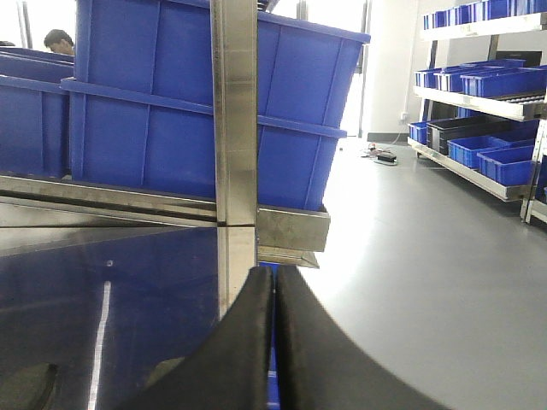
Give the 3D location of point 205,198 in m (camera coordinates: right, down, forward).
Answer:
(-0.114, 0.012, 0.710)

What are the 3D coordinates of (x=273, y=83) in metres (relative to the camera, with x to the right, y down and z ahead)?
(0.000, -0.179, 0.695)

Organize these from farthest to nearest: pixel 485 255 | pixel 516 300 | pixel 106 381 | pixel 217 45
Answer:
pixel 485 255 → pixel 516 300 → pixel 217 45 → pixel 106 381

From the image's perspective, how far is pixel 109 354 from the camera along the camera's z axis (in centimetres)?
37.3

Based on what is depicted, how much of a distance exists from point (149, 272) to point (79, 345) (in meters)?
0.14

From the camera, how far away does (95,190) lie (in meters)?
0.68

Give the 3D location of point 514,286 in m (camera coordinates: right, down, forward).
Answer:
(1.273, 0.502, 2.245)

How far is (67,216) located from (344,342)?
0.66m

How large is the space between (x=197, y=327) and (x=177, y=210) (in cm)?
31.9

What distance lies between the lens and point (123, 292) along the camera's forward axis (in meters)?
0.47

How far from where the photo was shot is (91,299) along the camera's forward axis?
458 mm

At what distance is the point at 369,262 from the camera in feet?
8.13

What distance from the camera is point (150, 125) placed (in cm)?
70.4

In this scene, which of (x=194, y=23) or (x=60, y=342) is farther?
(x=194, y=23)

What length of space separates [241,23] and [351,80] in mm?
225

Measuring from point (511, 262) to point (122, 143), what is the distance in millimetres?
2466

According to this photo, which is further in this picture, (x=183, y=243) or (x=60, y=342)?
(x=183, y=243)

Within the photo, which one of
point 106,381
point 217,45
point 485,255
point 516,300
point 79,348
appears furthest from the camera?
point 485,255

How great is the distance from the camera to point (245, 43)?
0.59m

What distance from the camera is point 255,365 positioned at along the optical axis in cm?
7.1

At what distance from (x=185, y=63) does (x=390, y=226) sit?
2.53 meters

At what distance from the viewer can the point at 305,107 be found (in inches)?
28.29

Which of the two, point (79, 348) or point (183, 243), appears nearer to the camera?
point (79, 348)
